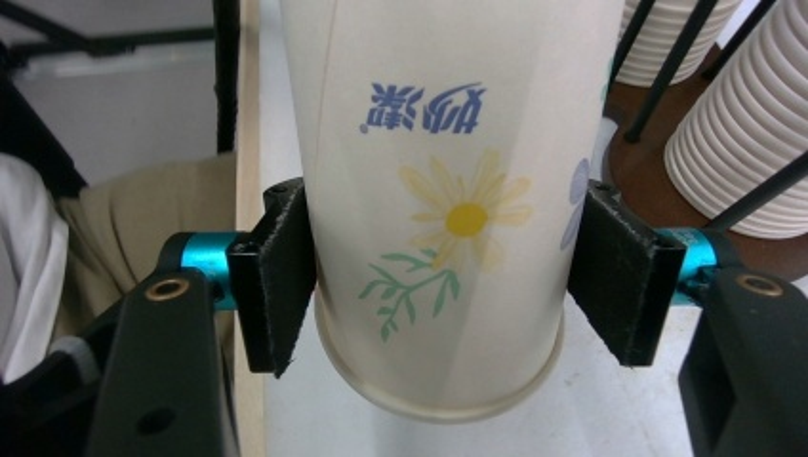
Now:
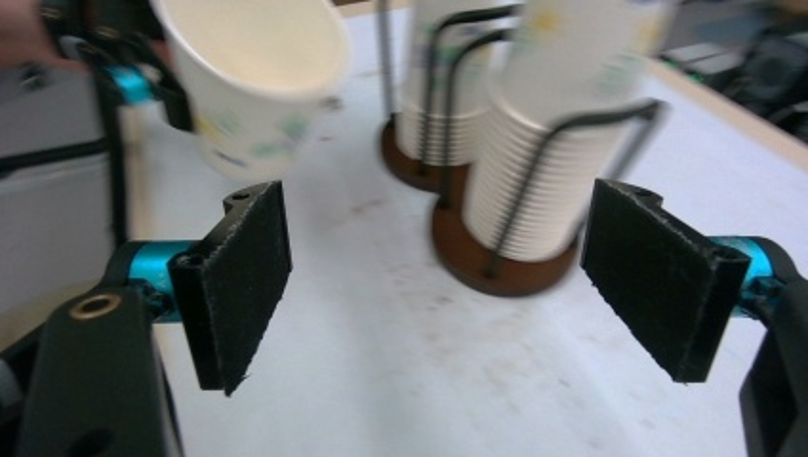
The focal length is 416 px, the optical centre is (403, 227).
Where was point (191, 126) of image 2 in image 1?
moved
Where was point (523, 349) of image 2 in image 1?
hidden
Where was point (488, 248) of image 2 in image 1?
[702, 209]
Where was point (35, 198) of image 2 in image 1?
[154, 78]
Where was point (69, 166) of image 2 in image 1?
[185, 50]
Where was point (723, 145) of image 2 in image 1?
out of view
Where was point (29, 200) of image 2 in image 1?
[149, 79]
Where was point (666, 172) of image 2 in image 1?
out of view
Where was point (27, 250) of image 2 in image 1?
[144, 126]
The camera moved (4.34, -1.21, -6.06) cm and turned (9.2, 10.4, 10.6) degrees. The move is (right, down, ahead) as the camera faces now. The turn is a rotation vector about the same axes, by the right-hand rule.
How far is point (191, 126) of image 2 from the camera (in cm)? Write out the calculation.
In image 1: it moved, so can't triangulate
Depth ≈ 18.3 cm
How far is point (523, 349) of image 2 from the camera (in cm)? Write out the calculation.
In image 1: hidden, so can't triangulate
Depth ≈ 24.1 cm
